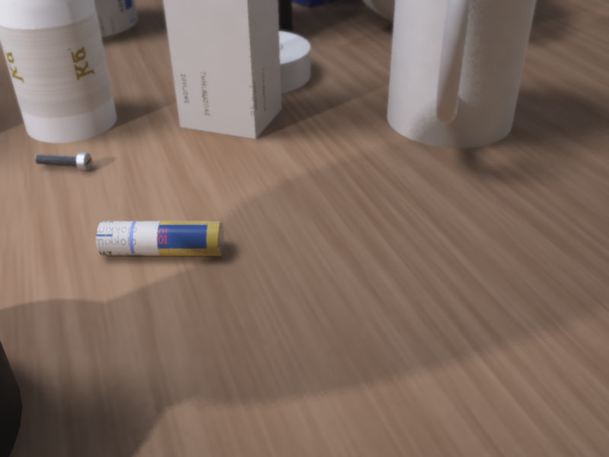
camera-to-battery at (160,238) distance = 0.260 m
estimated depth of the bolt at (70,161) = 0.324 m
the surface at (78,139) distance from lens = 0.354 m
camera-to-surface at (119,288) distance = 0.253 m
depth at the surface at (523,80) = 0.416 m
